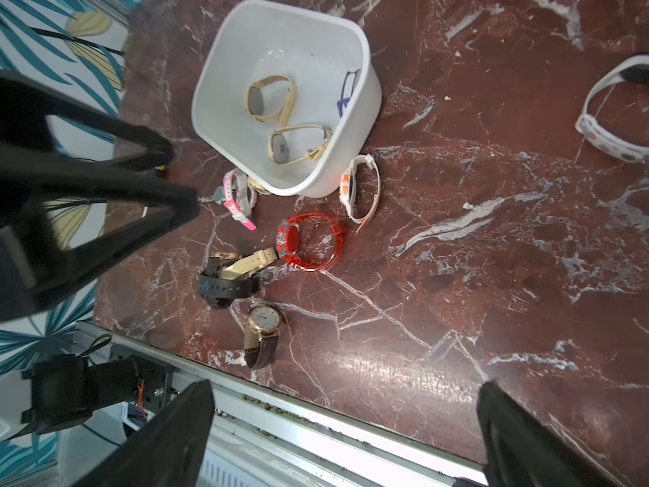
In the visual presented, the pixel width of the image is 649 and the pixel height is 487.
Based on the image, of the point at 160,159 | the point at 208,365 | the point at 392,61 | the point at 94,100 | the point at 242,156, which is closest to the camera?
the point at 160,159

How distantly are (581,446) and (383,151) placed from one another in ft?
0.90

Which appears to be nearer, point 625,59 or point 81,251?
point 81,251

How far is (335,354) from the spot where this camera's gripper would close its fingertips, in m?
0.21

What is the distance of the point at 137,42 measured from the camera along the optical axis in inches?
25.72

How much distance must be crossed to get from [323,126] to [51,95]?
0.23m

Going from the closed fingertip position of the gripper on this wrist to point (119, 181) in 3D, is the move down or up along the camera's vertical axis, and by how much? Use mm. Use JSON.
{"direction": "up", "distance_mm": 75}

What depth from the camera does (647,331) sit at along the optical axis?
6.70 inches

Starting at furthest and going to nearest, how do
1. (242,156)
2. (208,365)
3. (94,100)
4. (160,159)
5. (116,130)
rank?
1. (94,100)
2. (208,365)
3. (242,156)
4. (160,159)
5. (116,130)

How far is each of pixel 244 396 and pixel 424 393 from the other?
240 mm

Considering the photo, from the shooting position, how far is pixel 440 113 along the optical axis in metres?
0.26

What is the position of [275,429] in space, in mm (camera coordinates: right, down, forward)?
(-56, 205, 330)

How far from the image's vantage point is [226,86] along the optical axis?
391mm

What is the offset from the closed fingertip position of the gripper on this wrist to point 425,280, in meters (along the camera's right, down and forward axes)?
(0.089, -0.017, 0.156)

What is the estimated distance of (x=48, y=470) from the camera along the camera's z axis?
0.64 m

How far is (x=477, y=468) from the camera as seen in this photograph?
0.22m

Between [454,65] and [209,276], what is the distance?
340mm

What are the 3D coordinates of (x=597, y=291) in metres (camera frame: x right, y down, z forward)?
(0.196, 0.032, 0.185)

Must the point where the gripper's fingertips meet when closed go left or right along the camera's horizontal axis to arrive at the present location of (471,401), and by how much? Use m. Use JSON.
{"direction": "right", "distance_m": 0.117}

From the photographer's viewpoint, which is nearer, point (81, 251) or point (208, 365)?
point (81, 251)

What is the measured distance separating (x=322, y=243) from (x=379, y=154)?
112mm

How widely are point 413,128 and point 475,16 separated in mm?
107

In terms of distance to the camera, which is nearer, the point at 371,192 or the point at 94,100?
the point at 371,192

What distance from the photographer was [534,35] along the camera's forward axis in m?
0.22

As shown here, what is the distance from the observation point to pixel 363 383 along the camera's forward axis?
277 mm

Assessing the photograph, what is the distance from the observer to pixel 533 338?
0.20 meters

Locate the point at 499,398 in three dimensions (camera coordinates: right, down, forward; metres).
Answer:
(0.053, 0.044, 0.080)
